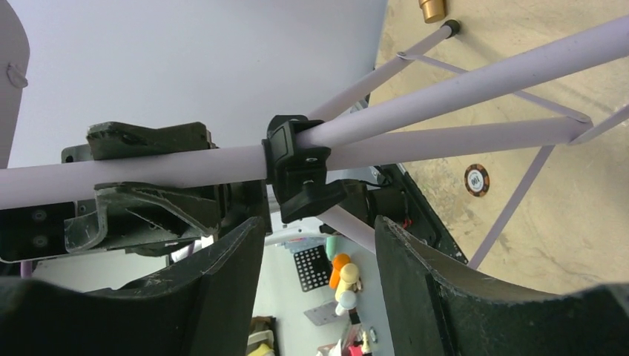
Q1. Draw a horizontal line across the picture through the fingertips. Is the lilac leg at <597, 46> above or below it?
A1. In the picture, the lilac leg at <597, 46> is above the fingertips.

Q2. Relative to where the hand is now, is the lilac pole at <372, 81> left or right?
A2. Going by the photo, right.

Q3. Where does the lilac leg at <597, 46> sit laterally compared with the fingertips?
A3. 0.098m right.

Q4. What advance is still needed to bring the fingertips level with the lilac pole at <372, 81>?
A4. 0.162m.

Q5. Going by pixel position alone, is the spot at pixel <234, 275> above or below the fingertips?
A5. In the image, the spot at pixel <234, 275> is below the fingertips.

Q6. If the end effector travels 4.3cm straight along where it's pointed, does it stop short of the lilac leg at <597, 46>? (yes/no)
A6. no

